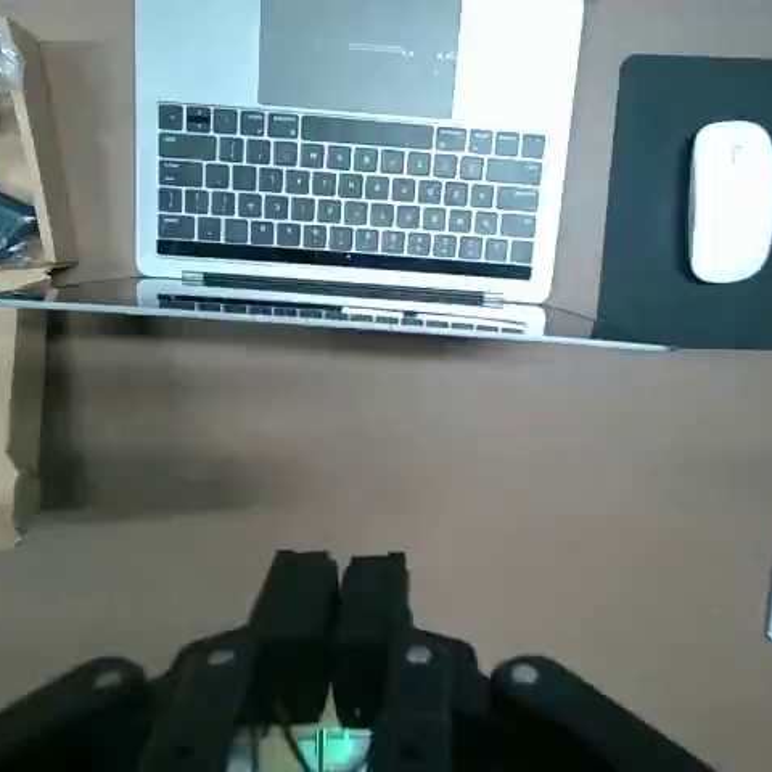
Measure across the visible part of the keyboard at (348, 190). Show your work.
Actual span ≈ 27.2 cm
Edge pixels: (158, 178), (538, 203)
Span in pixels = √((538 - 158)² + (203 - 178)²) = 381 px
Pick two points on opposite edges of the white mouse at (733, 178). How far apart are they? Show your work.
Actual span ≈ 11.2 cm
Edge pixels: (733, 121), (733, 282)
Span in pixels = 282 - 121 = 161 px
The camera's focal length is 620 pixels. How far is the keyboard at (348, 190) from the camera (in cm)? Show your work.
Distance from the camera = focal length × actual span / span in pixels = 620 × 27.2 / 381 = 44.3 cm
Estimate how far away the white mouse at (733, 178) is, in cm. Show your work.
Distance from the camera = focal length × actual span / span in pixels = 620 × 11.2 / 161 = 43.1 cm
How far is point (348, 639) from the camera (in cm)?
11.0
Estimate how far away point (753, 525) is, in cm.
50.9
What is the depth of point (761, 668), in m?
0.536
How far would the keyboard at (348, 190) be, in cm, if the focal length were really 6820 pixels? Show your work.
Distance from the camera = focal length × actual span / span in pixels = 6820 × 27.2 / 381 = 486.9 cm
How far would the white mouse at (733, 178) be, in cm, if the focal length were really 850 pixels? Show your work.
Distance from the camera = focal length × actual span / span in pixels = 850 × 11.2 / 161 = 59.1 cm
